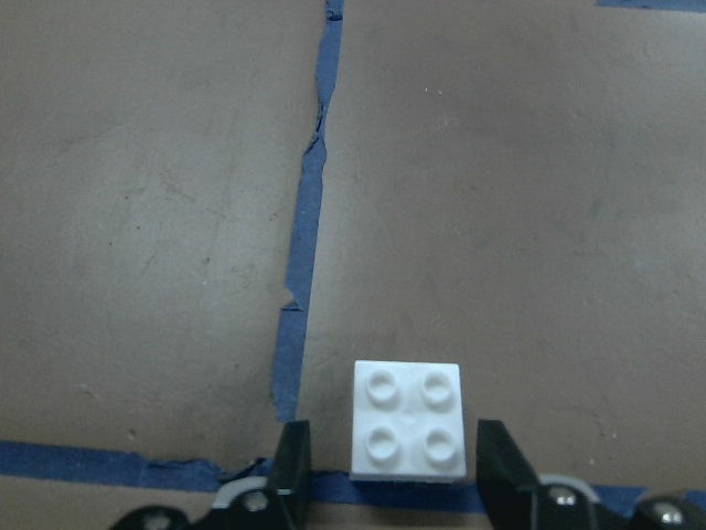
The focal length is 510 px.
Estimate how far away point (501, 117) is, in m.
0.226
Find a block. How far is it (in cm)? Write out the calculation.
Pixel: (408, 407)
Opposite edges: (408, 480), (411, 362)
Apparent size = √((411 - 408)² + (480 - 362)²) = 118 px
Actual size ≈ 3.2 cm
Depth = focal length × actual size / apparent size = 510 × 3.2 / 118 = 13.8 cm
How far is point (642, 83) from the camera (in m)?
0.237
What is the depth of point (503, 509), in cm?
12.6
